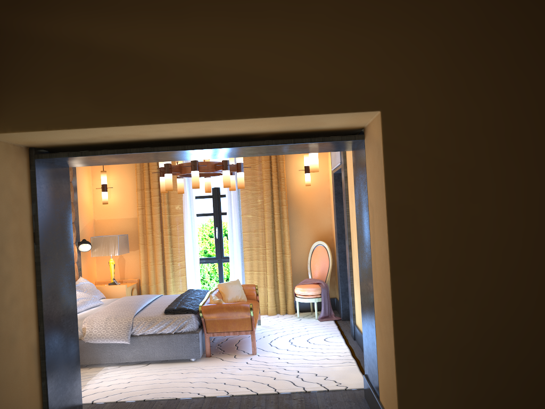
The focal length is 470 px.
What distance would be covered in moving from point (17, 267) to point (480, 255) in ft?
10.0

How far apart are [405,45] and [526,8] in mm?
777

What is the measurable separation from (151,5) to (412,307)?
8.10ft

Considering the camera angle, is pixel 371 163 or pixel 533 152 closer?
pixel 533 152

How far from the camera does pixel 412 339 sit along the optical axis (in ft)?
9.55

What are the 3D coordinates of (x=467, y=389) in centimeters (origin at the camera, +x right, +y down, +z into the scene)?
(120, 108, 291)

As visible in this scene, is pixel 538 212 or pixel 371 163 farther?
pixel 371 163

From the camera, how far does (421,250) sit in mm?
2912

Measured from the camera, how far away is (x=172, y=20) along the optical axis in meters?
2.93

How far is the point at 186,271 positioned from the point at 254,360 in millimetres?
2749

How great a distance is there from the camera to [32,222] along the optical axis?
3480mm

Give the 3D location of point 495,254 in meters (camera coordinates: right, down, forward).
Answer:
(1.38, 0.25, 2.91)

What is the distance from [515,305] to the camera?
2904 millimetres

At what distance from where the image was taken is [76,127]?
9.63 feet

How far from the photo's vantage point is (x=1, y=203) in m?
3.11

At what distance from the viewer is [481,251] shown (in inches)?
114

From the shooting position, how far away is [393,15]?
292cm

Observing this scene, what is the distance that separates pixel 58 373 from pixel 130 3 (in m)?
2.76

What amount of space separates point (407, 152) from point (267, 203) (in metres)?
4.68

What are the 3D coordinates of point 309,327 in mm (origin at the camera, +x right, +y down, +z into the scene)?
(514, 1574, 6556)
